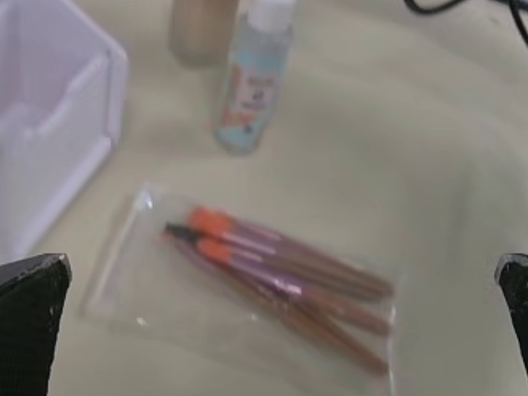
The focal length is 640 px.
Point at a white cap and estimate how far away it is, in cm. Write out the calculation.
Location: (270, 12)
Opposite edges: (252, 1), (292, 10)
Apparent span = √((292 − 252)² + (10 − 1)²) = 41 px
True span ≈ 2.2 cm
Distance from the camera = focal length × true span ÷ apparent span = 640 × 2.2 ÷ 41 = 34.3 cm
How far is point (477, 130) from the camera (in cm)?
46.1
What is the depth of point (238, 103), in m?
0.36
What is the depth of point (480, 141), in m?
0.45
